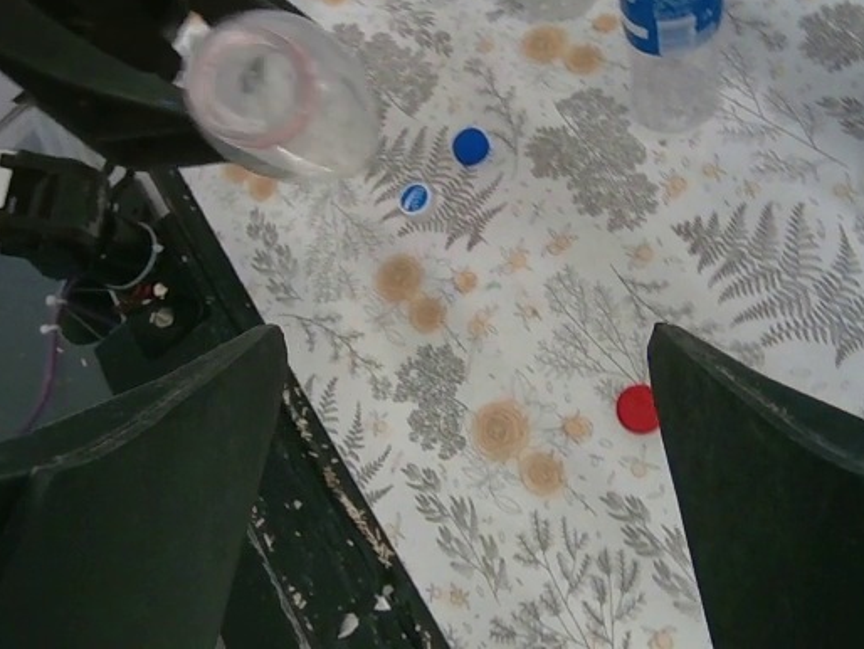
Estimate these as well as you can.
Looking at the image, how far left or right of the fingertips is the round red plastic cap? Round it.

11 cm right.

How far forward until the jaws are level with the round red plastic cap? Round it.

12 cm.

